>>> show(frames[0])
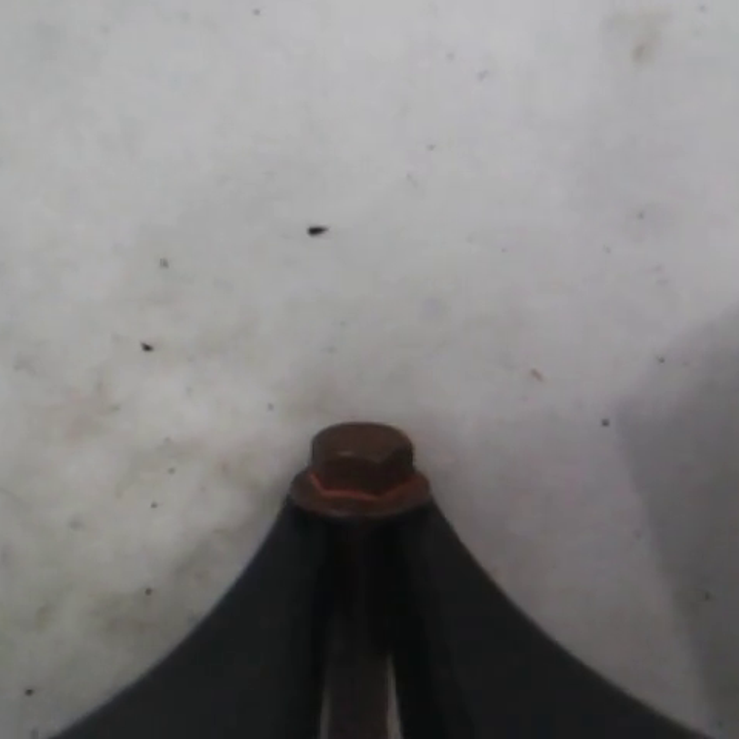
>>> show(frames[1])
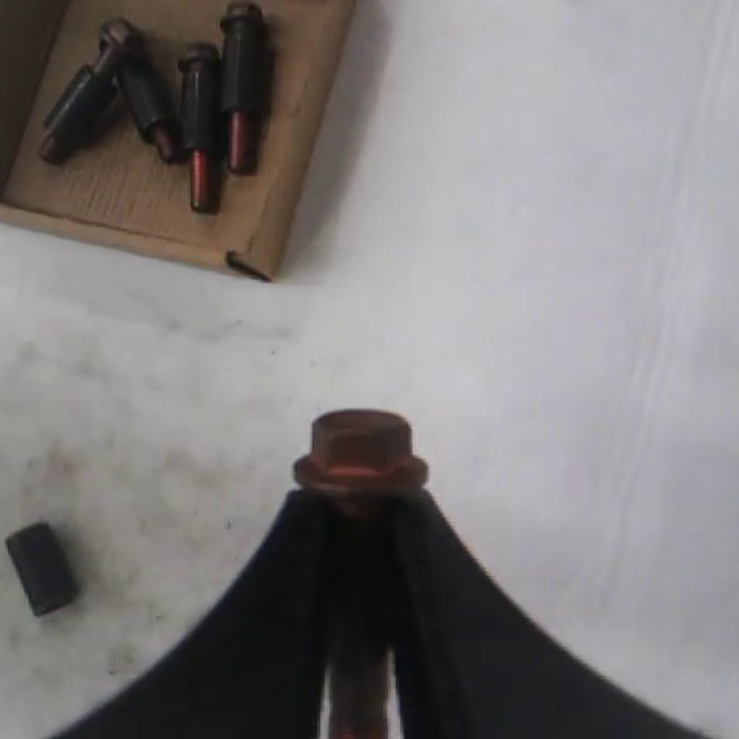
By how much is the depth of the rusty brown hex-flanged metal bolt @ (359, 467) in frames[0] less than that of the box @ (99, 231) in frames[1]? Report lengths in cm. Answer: 19.2cm
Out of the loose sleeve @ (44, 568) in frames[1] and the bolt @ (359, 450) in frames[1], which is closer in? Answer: the bolt
